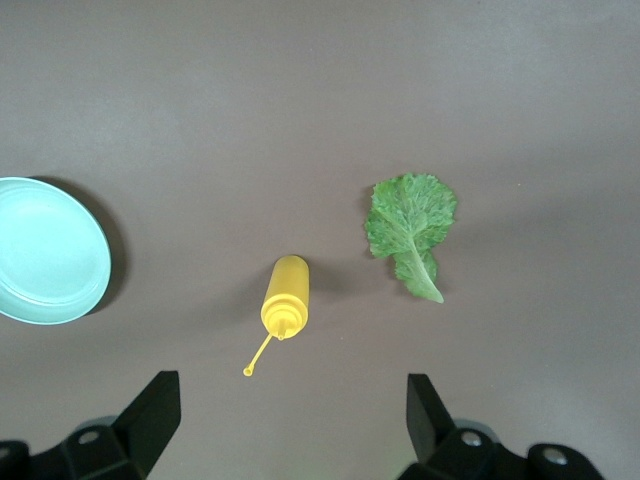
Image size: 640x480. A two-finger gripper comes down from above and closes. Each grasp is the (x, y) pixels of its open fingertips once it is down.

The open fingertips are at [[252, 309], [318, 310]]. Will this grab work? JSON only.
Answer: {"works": true}

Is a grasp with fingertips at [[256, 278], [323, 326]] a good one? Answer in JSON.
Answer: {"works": true}

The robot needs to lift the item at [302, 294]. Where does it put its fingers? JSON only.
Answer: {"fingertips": [[248, 292], [307, 336]]}

